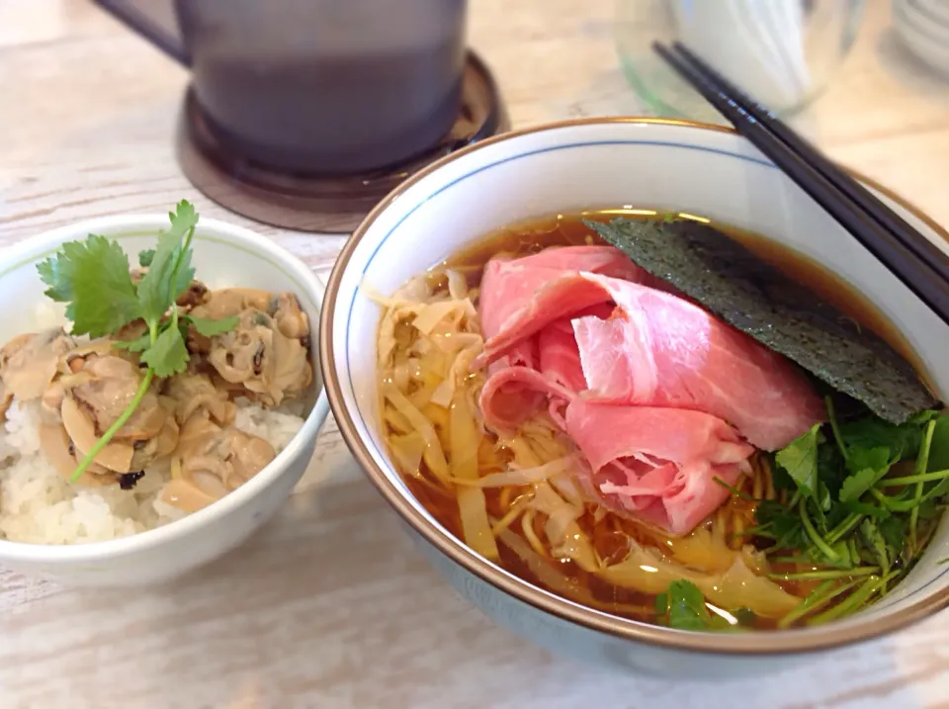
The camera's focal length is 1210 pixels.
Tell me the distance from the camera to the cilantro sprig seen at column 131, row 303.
0.347 meters
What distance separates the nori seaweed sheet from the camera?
0.364 meters
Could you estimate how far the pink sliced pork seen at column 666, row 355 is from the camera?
0.341 meters
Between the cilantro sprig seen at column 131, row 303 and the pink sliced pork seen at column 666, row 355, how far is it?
0.154 meters
